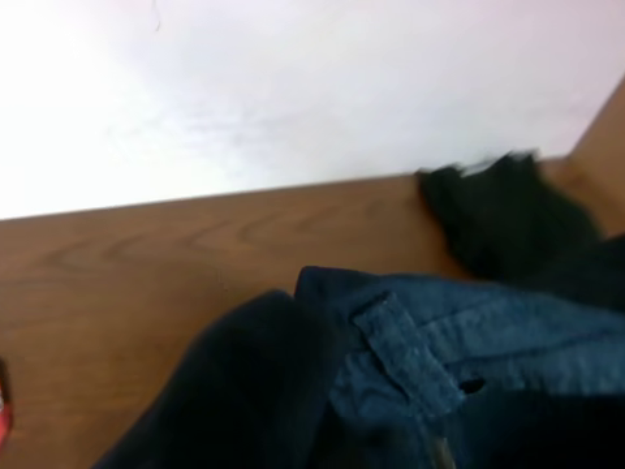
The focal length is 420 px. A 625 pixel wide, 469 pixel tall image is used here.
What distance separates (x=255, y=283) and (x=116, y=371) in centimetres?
22.5

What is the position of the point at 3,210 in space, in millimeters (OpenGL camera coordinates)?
(-480, 38, -614)

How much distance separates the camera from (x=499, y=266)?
2.281 feet

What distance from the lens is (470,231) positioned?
723 millimetres

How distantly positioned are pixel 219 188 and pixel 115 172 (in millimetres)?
174

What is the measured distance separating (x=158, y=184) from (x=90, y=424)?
0.37m

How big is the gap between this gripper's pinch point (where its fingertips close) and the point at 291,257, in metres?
0.58

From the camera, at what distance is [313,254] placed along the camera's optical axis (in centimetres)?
69.1

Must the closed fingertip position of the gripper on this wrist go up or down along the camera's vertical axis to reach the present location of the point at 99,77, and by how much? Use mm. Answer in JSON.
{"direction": "up", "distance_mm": 239}

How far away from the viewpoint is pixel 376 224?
764mm

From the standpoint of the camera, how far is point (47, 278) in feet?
1.88

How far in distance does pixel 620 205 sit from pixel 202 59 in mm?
881

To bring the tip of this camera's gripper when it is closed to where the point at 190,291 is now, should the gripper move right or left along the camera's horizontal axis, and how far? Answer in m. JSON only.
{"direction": "left", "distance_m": 0.168}

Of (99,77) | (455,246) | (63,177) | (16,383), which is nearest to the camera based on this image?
(16,383)

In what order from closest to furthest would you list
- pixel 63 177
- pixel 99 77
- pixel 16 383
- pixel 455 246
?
pixel 16 383 < pixel 99 77 < pixel 63 177 < pixel 455 246

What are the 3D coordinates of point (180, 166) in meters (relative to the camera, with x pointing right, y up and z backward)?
(-0.215, 0.111, -0.672)

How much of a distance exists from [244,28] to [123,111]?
0.665 ft

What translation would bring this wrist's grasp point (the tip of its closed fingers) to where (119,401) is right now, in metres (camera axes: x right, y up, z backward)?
(-0.219, -0.163, -0.384)

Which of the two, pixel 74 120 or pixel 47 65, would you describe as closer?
pixel 47 65

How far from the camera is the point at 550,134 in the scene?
934mm

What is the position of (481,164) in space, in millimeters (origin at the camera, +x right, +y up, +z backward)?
(348, 145, -909)

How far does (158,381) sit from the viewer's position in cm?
50.5

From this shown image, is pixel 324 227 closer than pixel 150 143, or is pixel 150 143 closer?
pixel 150 143

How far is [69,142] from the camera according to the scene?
57.6 centimetres

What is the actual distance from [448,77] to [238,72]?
362 mm

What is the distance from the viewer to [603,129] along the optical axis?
0.93 meters
